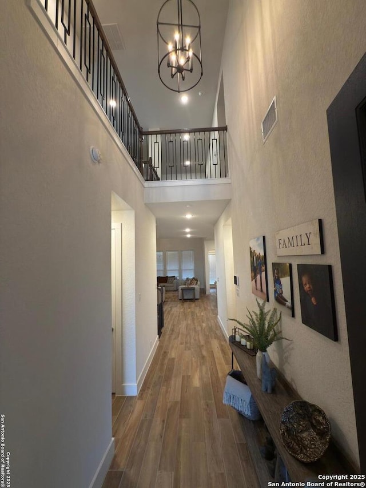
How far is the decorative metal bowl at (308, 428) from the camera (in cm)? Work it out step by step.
Edges: (305, 400), (305, 463)
Real size: about 34.0 cm
Size in pixels = 463 - 400 = 63 px
Focal length: about 210 px
Depth = focal length * real size / size in pixels = 210 * 34.0 / 63 = 113.3 cm
